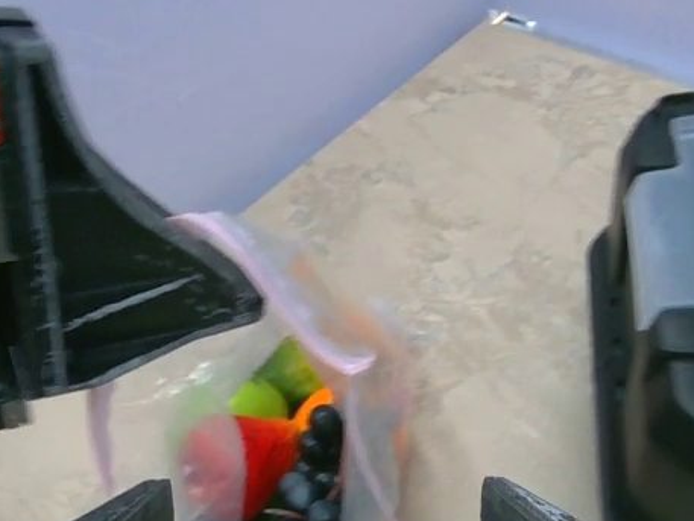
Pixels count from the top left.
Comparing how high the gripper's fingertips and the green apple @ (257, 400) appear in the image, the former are lower.
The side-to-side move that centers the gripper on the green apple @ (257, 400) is 4.3 centimeters left.
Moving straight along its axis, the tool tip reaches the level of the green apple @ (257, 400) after 19.3 centimeters.
